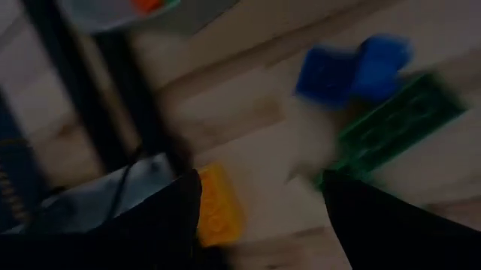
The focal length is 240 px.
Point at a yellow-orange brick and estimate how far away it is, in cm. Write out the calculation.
Pixel: (219, 206)
Opposite edges: (220, 165), (220, 245)
Span in pixels = 245 - 165 = 80 px
Physical span ≈ 6.6 cm
Depth = focal length * physical span / span in pixels = 240 * 6.6 / 80 = 19.8 cm
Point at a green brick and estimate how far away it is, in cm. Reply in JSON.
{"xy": [398, 124], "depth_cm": 14.6}
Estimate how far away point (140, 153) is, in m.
0.209
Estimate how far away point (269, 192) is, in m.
0.205
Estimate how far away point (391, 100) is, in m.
0.144
